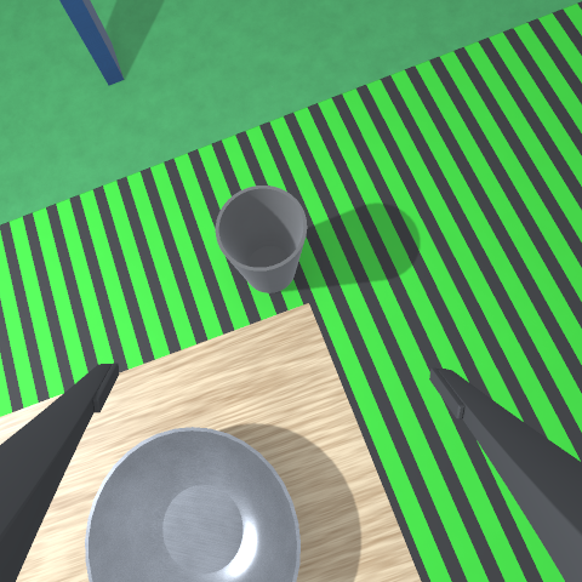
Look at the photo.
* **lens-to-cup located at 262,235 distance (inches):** 19.6
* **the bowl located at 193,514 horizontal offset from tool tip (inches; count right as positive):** -2.3
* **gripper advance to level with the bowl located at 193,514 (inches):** 8.5
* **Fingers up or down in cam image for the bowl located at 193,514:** down
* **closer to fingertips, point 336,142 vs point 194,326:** point 194,326
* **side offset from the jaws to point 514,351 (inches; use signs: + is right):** +9.5
